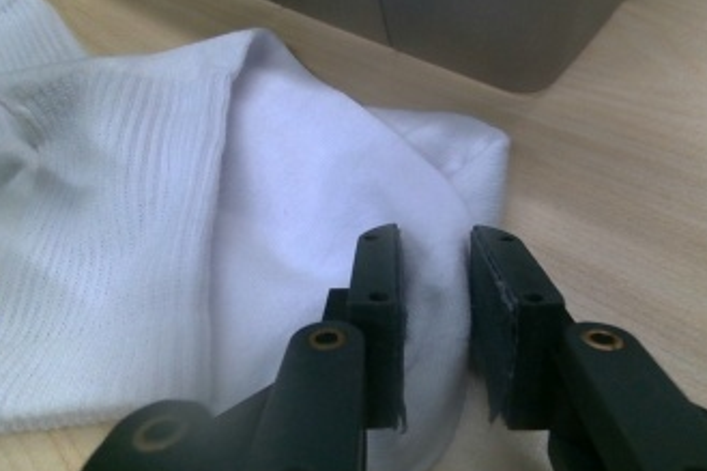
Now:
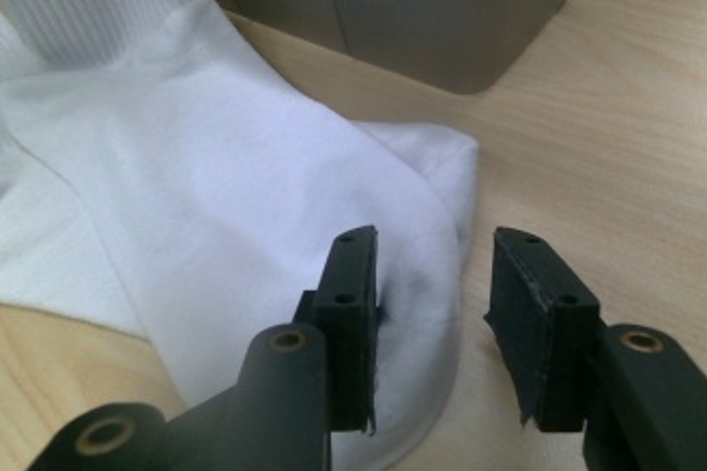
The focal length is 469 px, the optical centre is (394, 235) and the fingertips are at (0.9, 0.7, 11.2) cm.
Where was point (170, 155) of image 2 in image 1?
[180, 144]
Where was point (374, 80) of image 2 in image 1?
[417, 75]
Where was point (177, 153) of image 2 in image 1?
[186, 142]
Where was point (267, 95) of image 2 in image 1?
[283, 82]
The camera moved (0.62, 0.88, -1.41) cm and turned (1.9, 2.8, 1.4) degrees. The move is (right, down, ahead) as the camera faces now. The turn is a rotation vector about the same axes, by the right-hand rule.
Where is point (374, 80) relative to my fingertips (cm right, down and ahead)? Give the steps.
Same point in image 1: (417, 75)
Lens distortion: small
Corrected for the turn = (417, 75) rotated by (-1.9, -2.8, -1.4) degrees = (390, 92)
Disparity in x = 390 - 374 = 16 px
Pixels from centre = 390 - 394 = -4 px
Depth = (focal length * move right - pixels from centre * move ahead) / disparity = (469 * 0.62 - (-4) * (-1.41)) / 16 = (290.78 - 5.64) / 16 = 285.14 / 16 = 17.8 cm
Right of the camera = (x - centre x) * depth / focal length = (374 - 394) * 17.8 / 469 = -0.8 cm
Down from the camera = (y - centre y) * depth / focal length = (80 - 235) * 17.8 / 469 = -5.9 cm
From the fingertips = (right, down, depth) - fingertips = (-0.8, -5.9, 17.8) - (0.9, 0.7, 11.2) = (-1.7, -6.6, 6.6) cm
Would closing now pinch that exact spot? no
